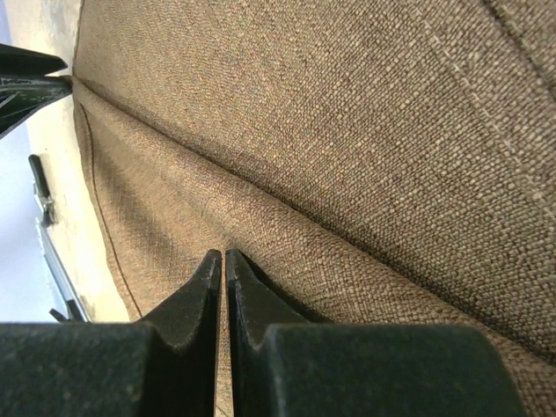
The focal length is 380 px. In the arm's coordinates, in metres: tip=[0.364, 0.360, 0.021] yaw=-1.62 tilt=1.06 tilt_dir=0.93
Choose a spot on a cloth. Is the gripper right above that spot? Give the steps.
Cloth: pixel (348, 138)
Where the gripper would land: (228, 255)
Error right in the image ≈ 0.051 m
Error up in the image ≈ 0.054 m
Image right, in the arm's axes = (cos(yaw), sin(yaw)) = (cos(-1.62), sin(-1.62)) = (-0.049, -0.999)
Image up, in the arm's axes = (-sin(yaw), cos(yaw)) = (0.999, -0.049)
Move = error right × image right + error up × image up = 0.051 × (-0.049, -0.999) + 0.054 × (0.999, -0.049) = (0.051, -0.054) m
Goal = tip + move = (0.364, 0.360) + (0.051, -0.054) = (0.415, 0.306) m
Distance to move = √(0.051² + (-0.054)²) = 0.074 m
Lined up (within 0.02 m)? 0.074 ≥ 0.02, so no
